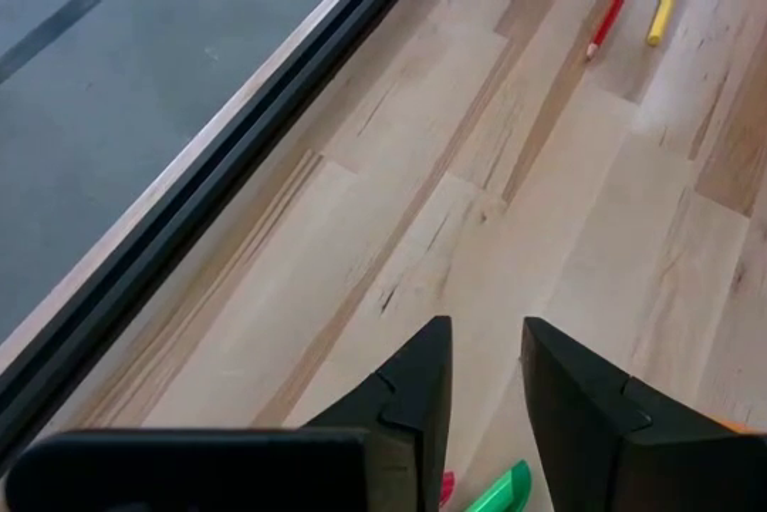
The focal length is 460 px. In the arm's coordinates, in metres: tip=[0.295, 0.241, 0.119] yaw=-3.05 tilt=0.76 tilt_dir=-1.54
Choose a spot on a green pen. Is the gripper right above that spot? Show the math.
Green pen: pixel (502, 489)
Going straight down, the gripper lands at: (459, 402)
Gap right in the picture ~ 0.019 m
Gap up in the picture ~ -0.039 m
Picture right, in the arm's axes = (cos(yaw), sin(yaw)) = (cos(-3.05), sin(-3.05)) = (-0.996, -0.091)
Picture up, in the arm's axes = (-sin(yaw), cos(yaw)) = (0.091, -0.996)
Move = gap right * picture right + gap up * picture up = 0.019 * (-0.996, -0.091) + (-0.039) * (0.091, -0.996) = (-0.022, 0.037) m
Goal = tip + move = (0.295, 0.241) + (-0.022, 0.037) = (0.273, 0.278) m
Length of the move = sqrt((-0.022)**2 + 0.037**2) = 0.043 m
Lined up (within 0.02 m)? 0.043 >= 0.02, so no
